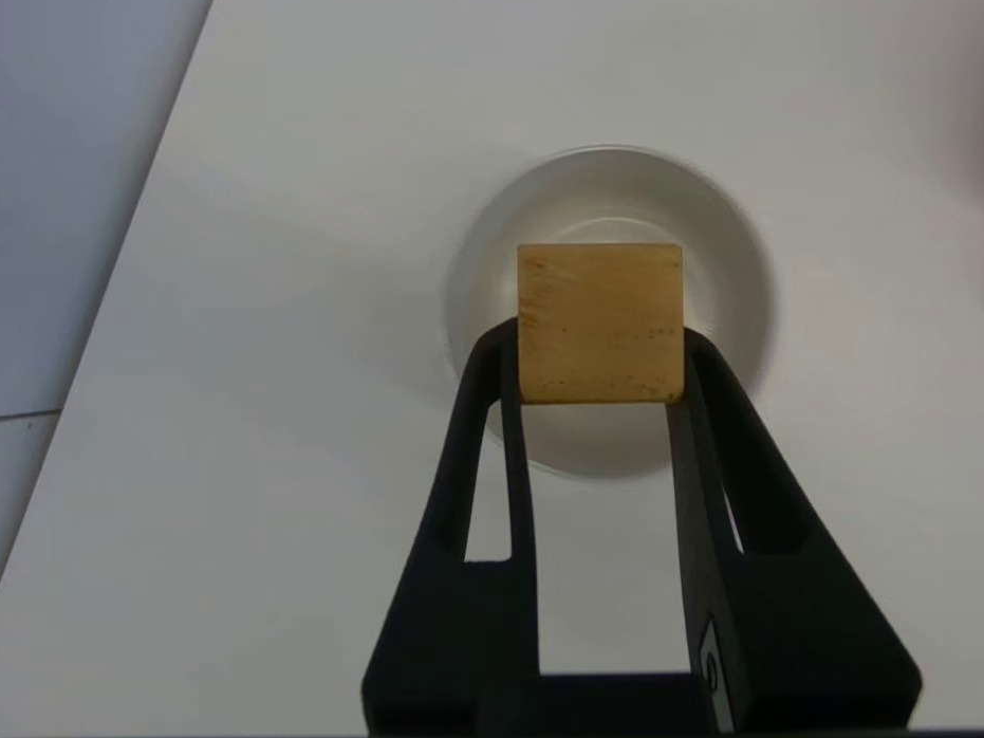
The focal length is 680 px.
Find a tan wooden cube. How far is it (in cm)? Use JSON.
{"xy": [599, 318], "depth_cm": 11.2}
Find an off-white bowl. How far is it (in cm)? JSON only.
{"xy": [744, 260], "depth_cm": 23.7}
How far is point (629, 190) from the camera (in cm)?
25.7
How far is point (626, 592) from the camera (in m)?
0.290
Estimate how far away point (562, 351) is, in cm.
11.3
